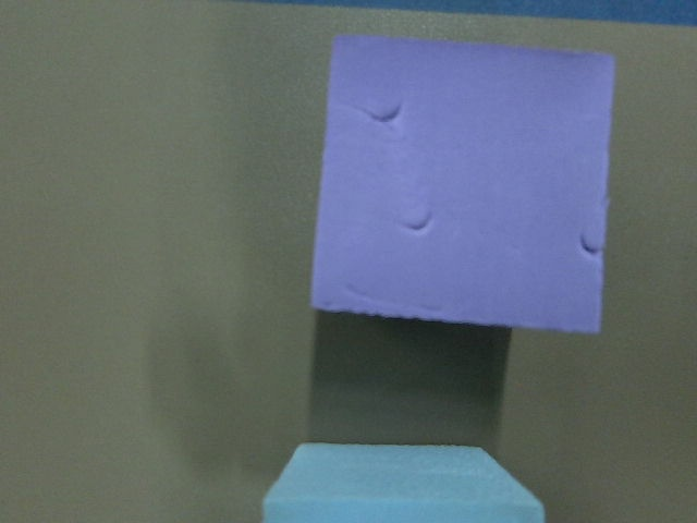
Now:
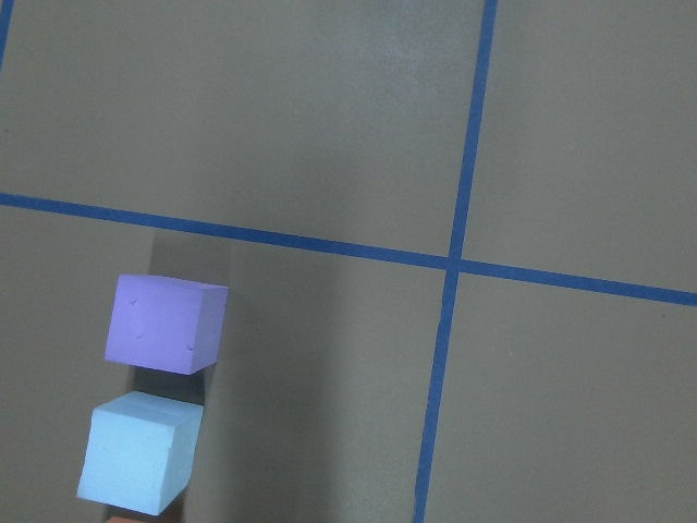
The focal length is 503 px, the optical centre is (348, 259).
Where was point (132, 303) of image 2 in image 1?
[386, 121]
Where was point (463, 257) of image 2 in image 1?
out of view
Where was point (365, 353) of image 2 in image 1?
out of view
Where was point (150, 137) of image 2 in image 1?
out of view
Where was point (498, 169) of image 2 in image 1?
out of view
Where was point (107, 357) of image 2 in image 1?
[320, 302]
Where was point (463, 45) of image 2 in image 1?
out of view
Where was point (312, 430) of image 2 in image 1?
out of view
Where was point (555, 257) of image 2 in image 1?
out of view
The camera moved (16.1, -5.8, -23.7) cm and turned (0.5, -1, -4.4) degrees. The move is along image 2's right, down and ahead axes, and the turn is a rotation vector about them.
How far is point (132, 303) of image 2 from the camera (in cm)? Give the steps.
Same point in image 1: (386, 121)
Lens distortion: small
Without the rotation = (386, 121) rotated by (-0.5, 1, 4.4) degrees = (405, 129)
Parallax in x = 405 - 132 = 273 px
Pixels from centre = 405 - 348 = 57 px
Depth = (focal length * move right - pixels from centre * move ahead) / parallax = (503 * 16.1 - 57 * (-23.7)) / 273 = (8098.3 - (-1350.9)) / 273 = 9449.2 / 273 = 34.6 cm
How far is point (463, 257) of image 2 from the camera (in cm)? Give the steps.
Same point in image 1: out of view, so can't triangulate
Depth by eye: about 39.5 cm
